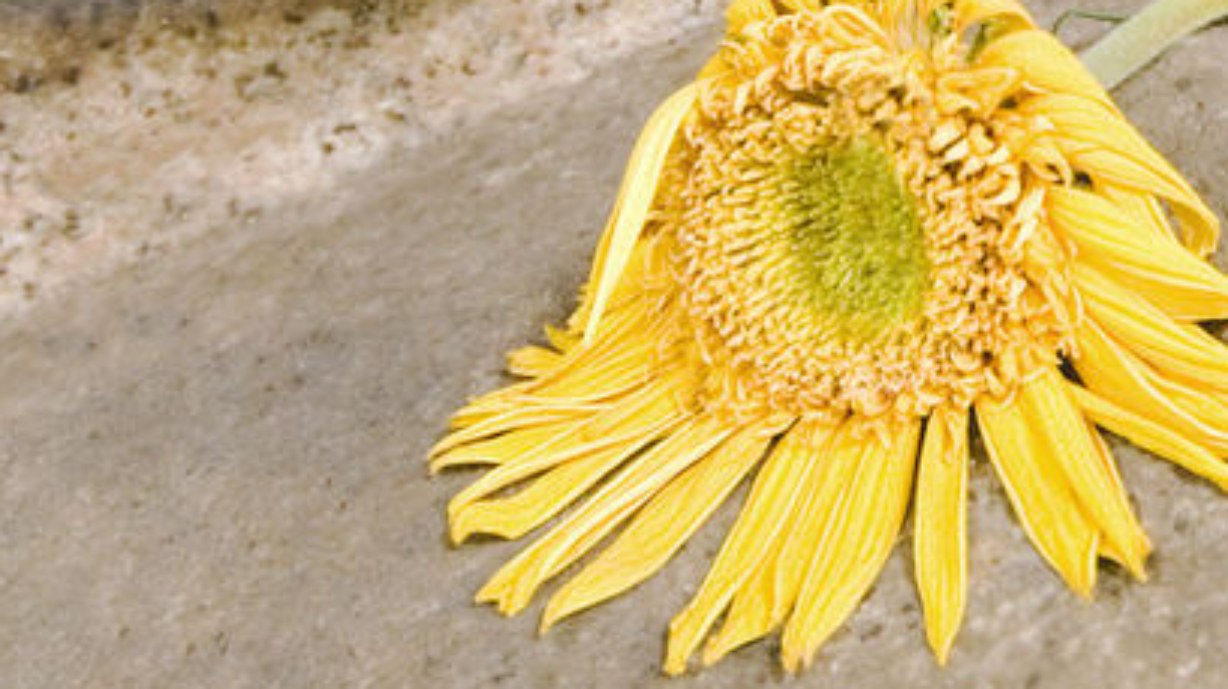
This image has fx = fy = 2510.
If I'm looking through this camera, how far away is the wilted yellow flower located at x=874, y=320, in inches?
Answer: Approximately 10 in.
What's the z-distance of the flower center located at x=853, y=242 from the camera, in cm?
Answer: Approximately 27 cm.
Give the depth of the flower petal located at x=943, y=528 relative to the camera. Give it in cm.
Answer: Approximately 26 cm.
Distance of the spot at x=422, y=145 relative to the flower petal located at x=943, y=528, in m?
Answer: Approximately 0.12 m.
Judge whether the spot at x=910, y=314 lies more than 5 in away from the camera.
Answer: Yes.
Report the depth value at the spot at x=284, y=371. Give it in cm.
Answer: Approximately 31 cm.
